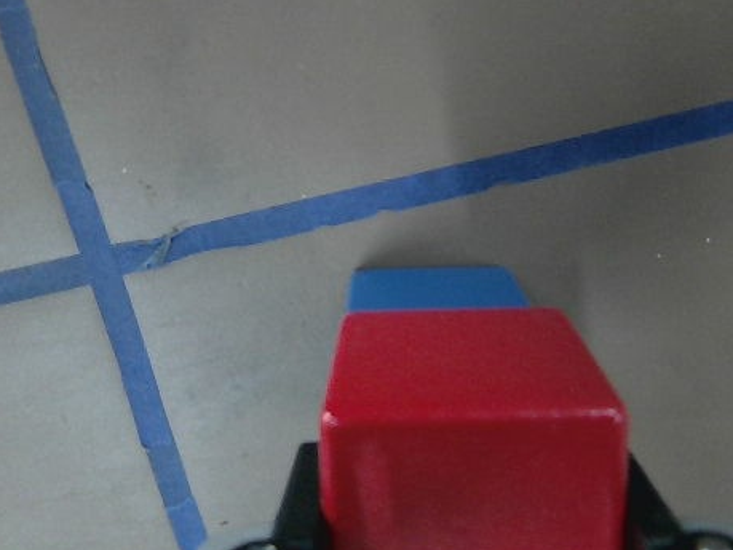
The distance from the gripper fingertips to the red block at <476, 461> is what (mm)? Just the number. 48
